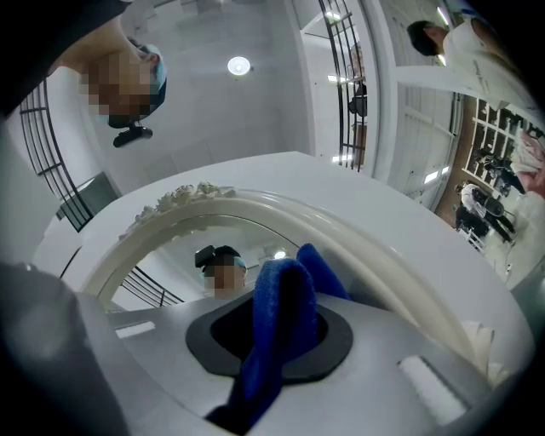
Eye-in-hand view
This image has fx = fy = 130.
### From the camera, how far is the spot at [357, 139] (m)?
2.050m

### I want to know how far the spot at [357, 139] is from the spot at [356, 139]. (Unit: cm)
1.9cm

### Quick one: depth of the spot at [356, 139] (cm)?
205.4cm

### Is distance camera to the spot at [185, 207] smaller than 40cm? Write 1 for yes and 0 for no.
1

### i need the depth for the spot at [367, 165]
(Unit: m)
1.842m

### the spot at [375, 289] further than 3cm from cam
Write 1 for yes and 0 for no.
1

